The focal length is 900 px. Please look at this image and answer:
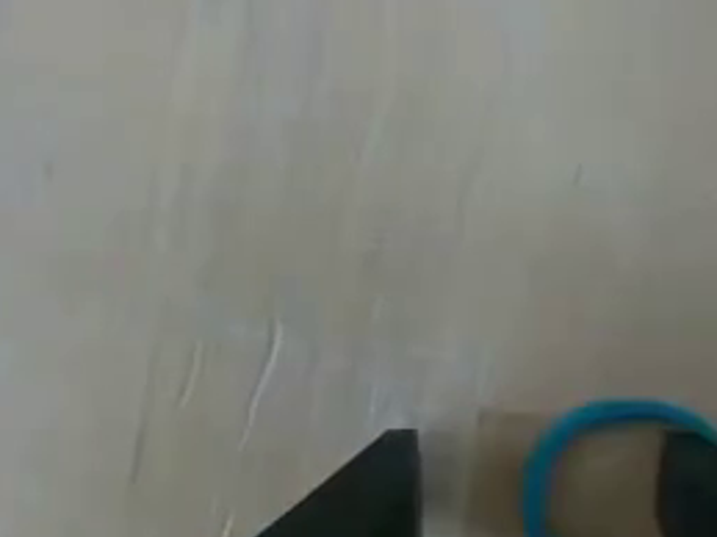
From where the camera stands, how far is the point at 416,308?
0.358 ft

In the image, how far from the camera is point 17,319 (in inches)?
4.55

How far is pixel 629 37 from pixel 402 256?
3.8 cm

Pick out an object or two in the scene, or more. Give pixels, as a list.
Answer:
- blue band (538,488)

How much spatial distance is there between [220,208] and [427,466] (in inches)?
1.59

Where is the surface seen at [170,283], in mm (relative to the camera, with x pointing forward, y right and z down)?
(113, -23, 2)

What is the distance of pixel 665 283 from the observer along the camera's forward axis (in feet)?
0.345

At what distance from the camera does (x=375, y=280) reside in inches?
4.33

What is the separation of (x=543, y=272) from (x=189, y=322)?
44 mm

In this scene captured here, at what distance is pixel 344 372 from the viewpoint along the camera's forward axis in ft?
0.361

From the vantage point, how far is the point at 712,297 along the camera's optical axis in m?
0.104

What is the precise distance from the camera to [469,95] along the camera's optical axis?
109mm

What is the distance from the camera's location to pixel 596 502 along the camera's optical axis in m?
0.105

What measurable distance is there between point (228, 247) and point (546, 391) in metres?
0.043

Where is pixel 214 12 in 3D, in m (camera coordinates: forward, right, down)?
(0.114, -0.017, -0.031)
